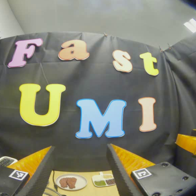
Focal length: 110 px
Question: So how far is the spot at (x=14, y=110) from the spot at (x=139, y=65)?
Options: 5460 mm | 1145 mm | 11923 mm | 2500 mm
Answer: 1145 mm

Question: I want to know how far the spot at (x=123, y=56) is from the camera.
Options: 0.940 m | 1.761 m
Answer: 0.940 m

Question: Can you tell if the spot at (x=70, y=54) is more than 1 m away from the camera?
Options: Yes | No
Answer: No

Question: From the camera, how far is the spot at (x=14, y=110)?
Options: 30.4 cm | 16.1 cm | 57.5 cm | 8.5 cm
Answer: 57.5 cm

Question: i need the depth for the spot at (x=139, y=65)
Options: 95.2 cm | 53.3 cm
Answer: 95.2 cm

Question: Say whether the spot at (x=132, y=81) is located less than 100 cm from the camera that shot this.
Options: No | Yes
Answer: Yes

